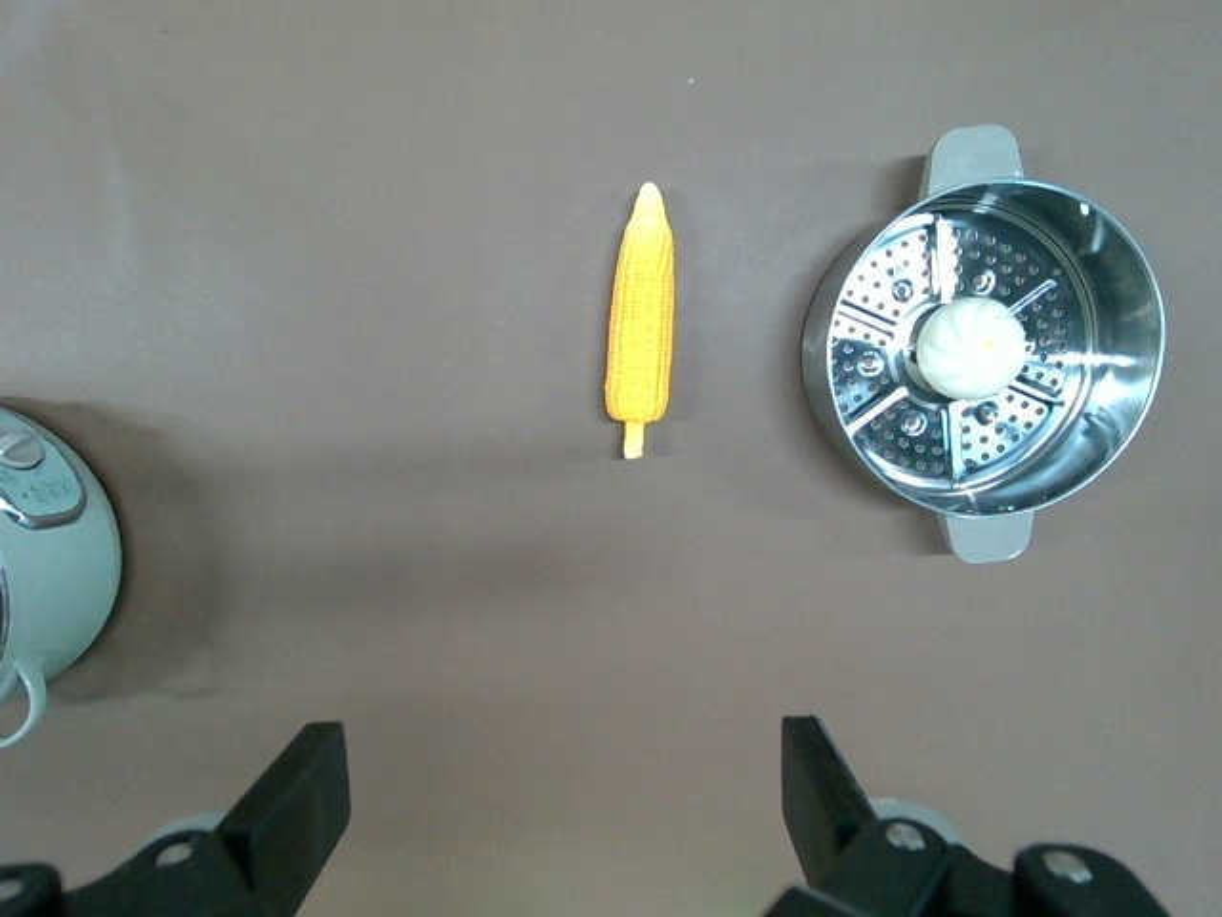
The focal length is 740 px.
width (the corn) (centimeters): 4.9
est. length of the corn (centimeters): 21.0
